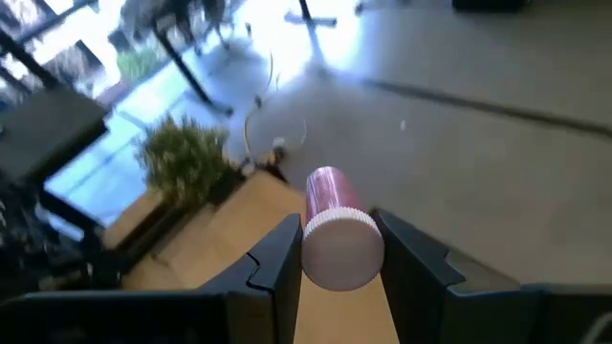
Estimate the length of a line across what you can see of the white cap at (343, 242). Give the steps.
Real size ≈ 2.6 cm
Endpoints: (343, 207), (343, 290)
Apparent size = 290 − 207 = 83 px
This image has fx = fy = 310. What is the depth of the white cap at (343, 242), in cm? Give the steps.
Depth = focal length × real size ÷ apparent size = 310 × 2.6 ÷ 83 = 9.7 cm
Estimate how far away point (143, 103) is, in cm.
305.6
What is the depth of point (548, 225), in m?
1.240
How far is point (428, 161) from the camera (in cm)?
161.3
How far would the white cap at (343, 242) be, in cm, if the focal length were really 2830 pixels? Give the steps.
Depth = focal length × real size ÷ apparent size = 2830 × 2.6 ÷ 83 = 88.7 cm
